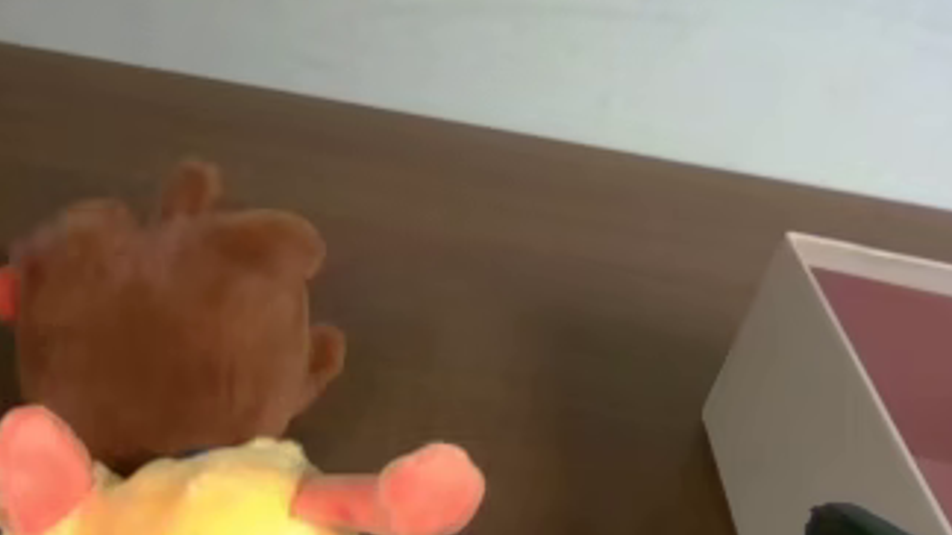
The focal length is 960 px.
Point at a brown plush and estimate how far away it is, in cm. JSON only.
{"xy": [177, 357], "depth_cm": 28.9}
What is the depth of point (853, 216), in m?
0.605
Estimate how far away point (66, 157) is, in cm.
50.7
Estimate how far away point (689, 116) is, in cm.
62.0
